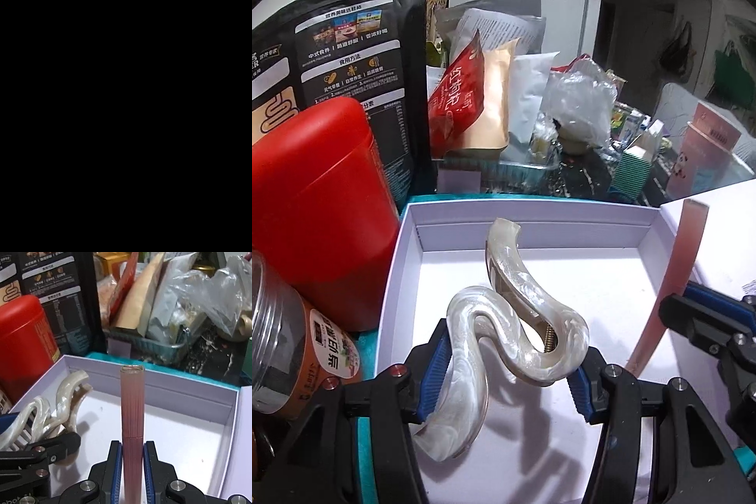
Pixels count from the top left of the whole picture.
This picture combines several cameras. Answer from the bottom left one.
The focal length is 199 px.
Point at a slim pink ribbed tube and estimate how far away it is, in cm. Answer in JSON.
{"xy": [132, 432], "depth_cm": 10.9}
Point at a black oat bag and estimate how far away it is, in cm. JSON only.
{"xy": [33, 280], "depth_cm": 23.8}
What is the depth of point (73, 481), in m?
0.19
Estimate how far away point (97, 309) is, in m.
0.29
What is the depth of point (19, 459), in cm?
10.2
